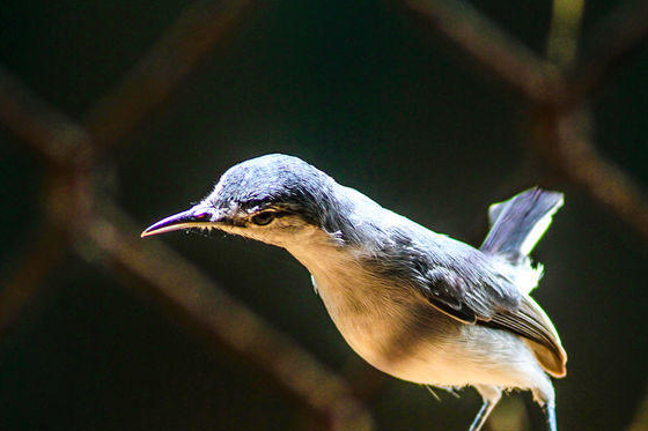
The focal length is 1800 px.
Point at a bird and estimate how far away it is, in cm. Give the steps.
Location: (407, 290)
Opposite edges: (230, 169), (553, 391)
Apparent size = sqrt((553 - 230)^2 + (391 - 169)^2) = 392 px
Real size ≈ 6.1 cm
Distance = focal length * real size / apparent size = 1800 * 6.1 / 392 = 28.0 cm
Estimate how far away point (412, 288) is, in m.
0.282
